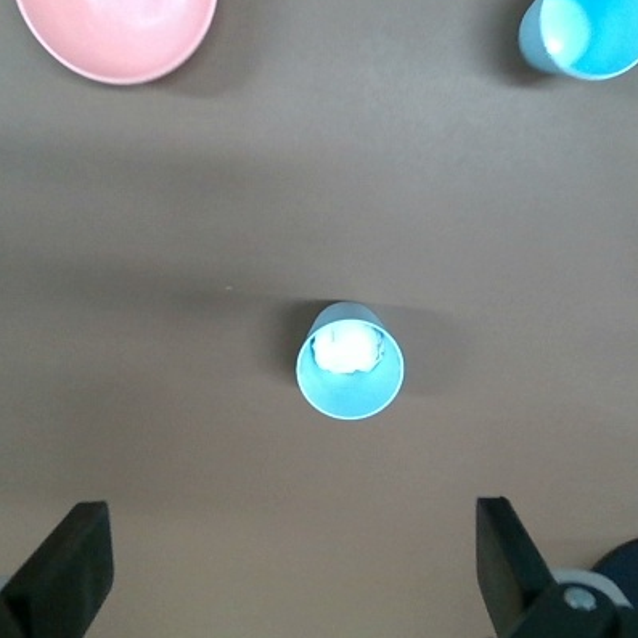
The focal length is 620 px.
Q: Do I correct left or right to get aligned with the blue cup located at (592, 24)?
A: Right.
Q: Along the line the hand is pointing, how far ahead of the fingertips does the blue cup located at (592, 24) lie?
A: 315 millimetres.
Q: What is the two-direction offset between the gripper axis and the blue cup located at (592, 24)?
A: Right 202 millimetres / up 212 millimetres.
